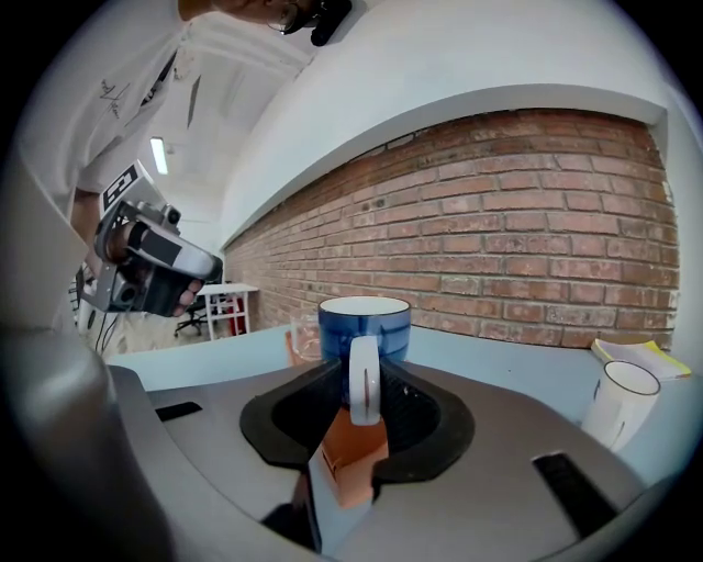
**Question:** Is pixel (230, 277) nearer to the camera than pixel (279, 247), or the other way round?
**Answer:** Pixel (279, 247)

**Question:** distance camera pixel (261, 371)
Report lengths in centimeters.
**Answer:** Roughly 27.0 centimeters

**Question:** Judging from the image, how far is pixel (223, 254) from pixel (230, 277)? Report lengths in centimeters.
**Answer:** Roughly 106.5 centimeters

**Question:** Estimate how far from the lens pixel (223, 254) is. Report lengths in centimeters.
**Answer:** Roughly 329.2 centimeters

